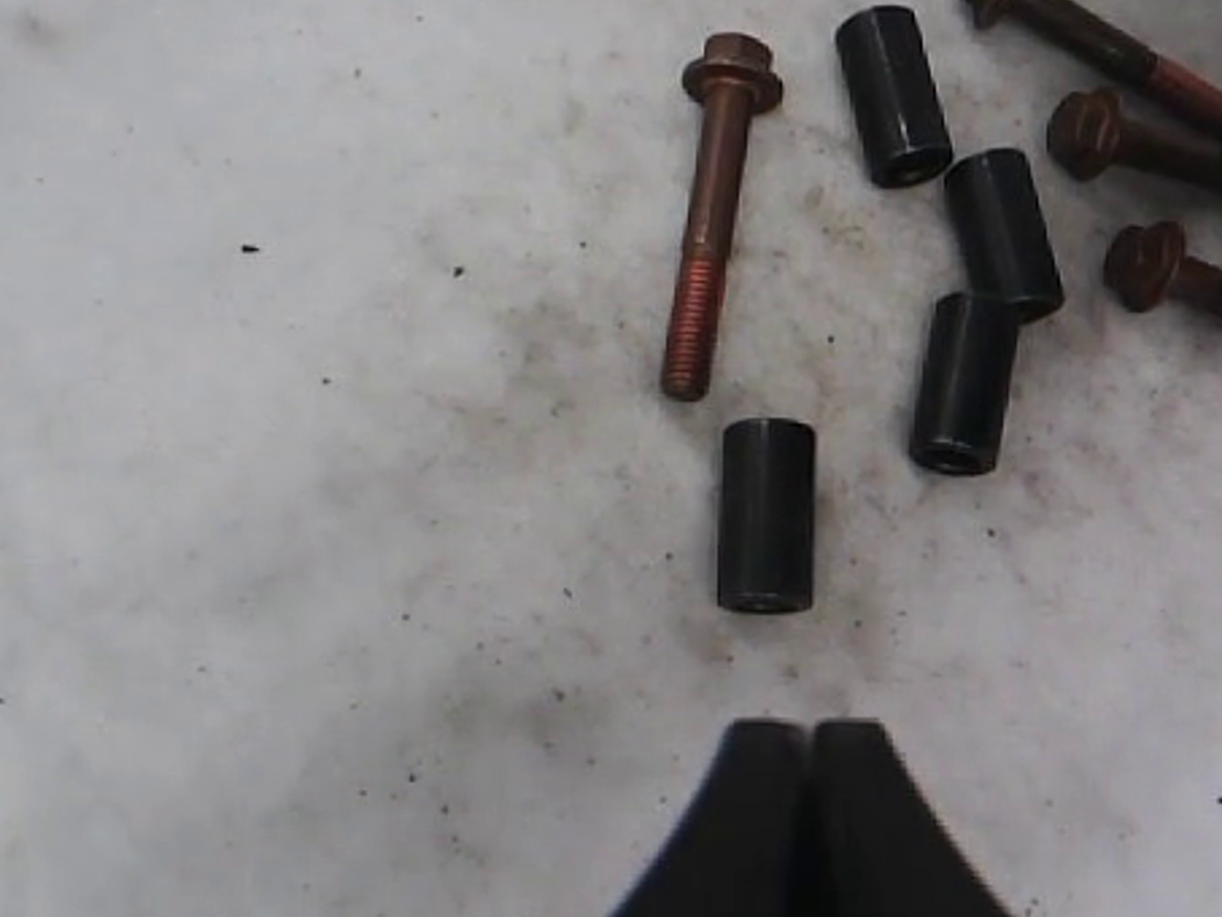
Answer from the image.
How far should the jaws open to grab the black cylindrical sleeve at pixel (778, 513) in cm?

Around 1.7 cm

Next: overall length of the black cylindrical sleeve at pixel (778, 513). In cm, please.

Around 3.5 cm

What distance separates the white desk at pixel (238, 664) from the camera in cm?

Around 21.9 cm

